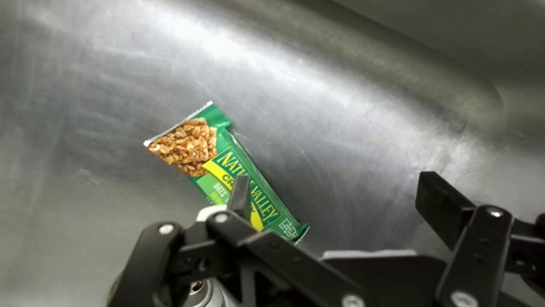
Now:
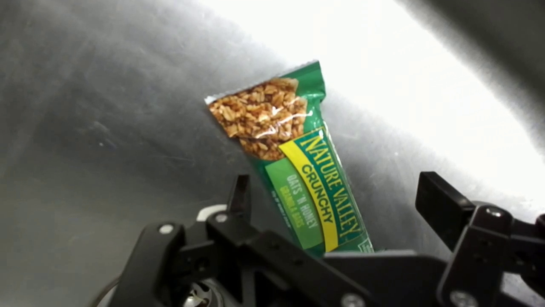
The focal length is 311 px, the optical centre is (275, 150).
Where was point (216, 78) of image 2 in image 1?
[154, 123]
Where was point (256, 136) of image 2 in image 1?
[184, 161]
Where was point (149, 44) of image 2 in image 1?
[103, 110]
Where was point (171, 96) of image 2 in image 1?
[127, 142]
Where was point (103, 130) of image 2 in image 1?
[87, 174]
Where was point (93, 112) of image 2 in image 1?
[77, 163]
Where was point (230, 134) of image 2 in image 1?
[169, 163]
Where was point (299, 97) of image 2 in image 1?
[211, 127]
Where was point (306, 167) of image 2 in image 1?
[225, 176]
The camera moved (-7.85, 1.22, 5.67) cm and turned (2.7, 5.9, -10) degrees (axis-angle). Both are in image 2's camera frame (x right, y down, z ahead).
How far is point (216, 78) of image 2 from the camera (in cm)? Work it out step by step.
In image 1: (154, 123)
Lens distortion: small
Corrected for the turn = (154, 123) rotated by (-2.7, -5.9, 10) degrees = (122, 112)
Parallax in x = 122 - 216 = -94 px
Pixels from centre = 122 - 275 = -153 px
Depth = (focal length × move right - pixels from centre × move ahead) / parallax = (311 × (-7.85) - (-153) × 5.67) / (-94) = (-2441.35 - (-867.51)) / (-94) = -1573.84 / (-94) = 16.7 cm
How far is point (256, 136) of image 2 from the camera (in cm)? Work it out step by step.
In image 1: (184, 161)
Lens distortion: small
Corrected for the turn = (184, 161) rotated by (-2.7, -5.9, 10) degrees = (146, 157)
Parallax in x = 146 - 256 = -110 px
Pixels from centre = 146 - 275 = -129 px
Depth = (focal length × move right - pixels from centre × move ahead) / parallax = (311 × (-7.85) - (-129) × 5.67) / (-110) = (-2441.35 - (-731.43)) / (-110) = -1709.92 / (-110) = 15.5 cm
